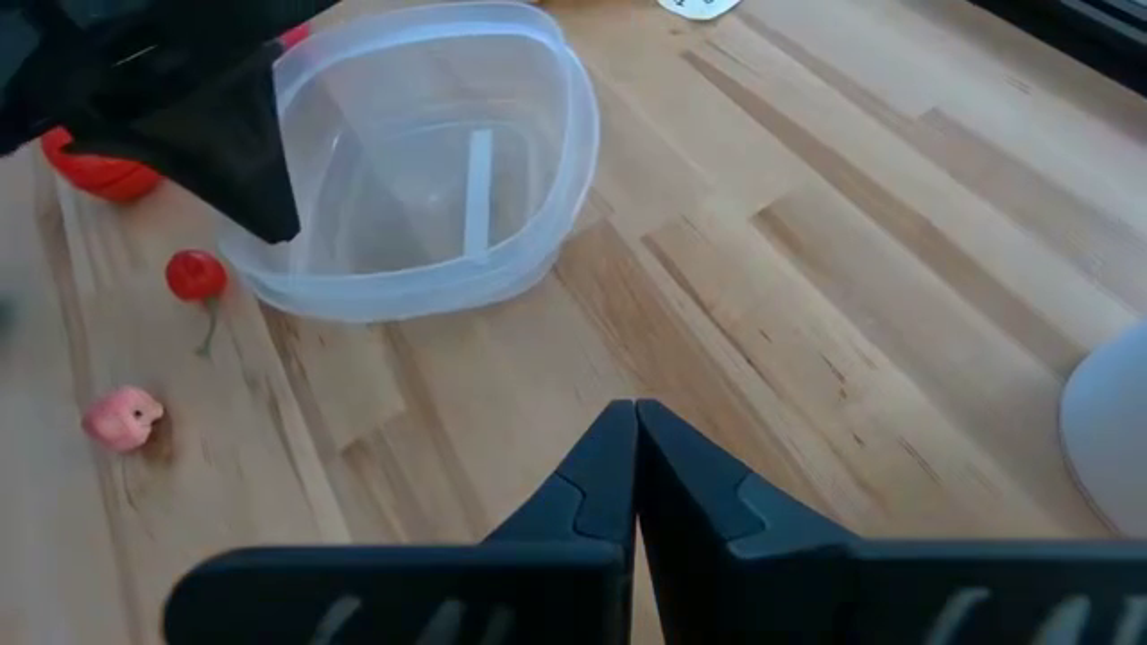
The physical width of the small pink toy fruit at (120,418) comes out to 2.5cm.
